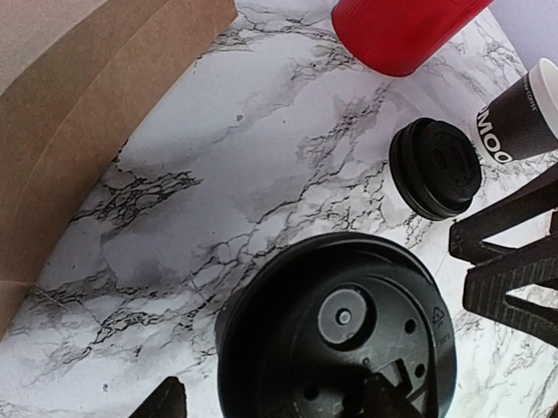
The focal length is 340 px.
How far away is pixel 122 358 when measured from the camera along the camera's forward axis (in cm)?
17.3

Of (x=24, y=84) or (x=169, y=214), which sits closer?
(x=24, y=84)

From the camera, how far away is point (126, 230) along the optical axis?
192mm

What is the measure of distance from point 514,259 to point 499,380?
268mm

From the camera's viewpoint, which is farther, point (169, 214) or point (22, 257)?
point (169, 214)

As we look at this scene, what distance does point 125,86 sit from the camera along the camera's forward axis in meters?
0.173

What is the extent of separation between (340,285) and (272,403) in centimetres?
3.8

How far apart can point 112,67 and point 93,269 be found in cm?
11.7

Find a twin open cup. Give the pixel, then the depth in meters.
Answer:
(535, 120), 0.237 meters

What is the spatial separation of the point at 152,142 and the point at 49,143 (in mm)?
84

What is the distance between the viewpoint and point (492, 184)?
0.314 meters

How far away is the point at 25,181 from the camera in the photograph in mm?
120

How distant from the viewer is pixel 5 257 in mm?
119

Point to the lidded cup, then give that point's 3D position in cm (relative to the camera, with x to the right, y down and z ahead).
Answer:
[335,350], at (1.6, 4.0, 8.9)

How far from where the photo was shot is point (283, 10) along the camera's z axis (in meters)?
0.277

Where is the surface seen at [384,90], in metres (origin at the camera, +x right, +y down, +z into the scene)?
(0.097, -0.110, 0.290)

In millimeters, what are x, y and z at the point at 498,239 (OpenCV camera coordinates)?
(226, 30, 298)

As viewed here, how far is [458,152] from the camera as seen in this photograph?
26.1 centimetres

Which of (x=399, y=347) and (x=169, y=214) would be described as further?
(x=169, y=214)
